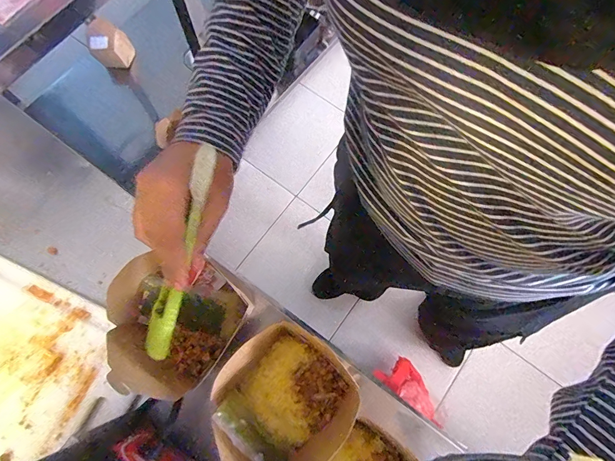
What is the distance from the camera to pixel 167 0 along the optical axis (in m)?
1.415

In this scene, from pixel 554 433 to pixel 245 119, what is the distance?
1.060 feet

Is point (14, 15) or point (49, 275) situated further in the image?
point (14, 15)

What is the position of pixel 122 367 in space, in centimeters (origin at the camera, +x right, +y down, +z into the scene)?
(-16.5, 12.2, 33.3)

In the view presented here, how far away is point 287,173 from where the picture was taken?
1.368 m

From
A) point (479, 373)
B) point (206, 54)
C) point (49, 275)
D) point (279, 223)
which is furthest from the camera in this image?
point (279, 223)

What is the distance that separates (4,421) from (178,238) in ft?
1.038

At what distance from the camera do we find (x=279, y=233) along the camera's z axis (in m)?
1.374

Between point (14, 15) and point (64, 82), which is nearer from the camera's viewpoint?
point (14, 15)

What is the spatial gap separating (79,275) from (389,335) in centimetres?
101.7

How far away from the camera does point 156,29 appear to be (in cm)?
140.6

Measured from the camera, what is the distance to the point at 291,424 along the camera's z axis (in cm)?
38.8

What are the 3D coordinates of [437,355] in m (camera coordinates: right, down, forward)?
(0.433, 0.417, 1.242)

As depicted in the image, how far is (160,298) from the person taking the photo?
348 mm

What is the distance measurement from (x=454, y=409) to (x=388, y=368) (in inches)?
9.94

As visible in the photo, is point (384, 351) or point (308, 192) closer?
point (384, 351)

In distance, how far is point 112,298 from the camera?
351 mm

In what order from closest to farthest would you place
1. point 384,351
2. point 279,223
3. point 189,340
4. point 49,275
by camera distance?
point 189,340 → point 49,275 → point 384,351 → point 279,223

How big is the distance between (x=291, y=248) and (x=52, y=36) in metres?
0.942

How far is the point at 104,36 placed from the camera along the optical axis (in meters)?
1.287

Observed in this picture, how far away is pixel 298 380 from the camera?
397 mm

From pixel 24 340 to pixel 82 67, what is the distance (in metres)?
1.230

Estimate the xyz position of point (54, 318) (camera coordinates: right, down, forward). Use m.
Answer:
(-0.291, 0.102, 0.430)
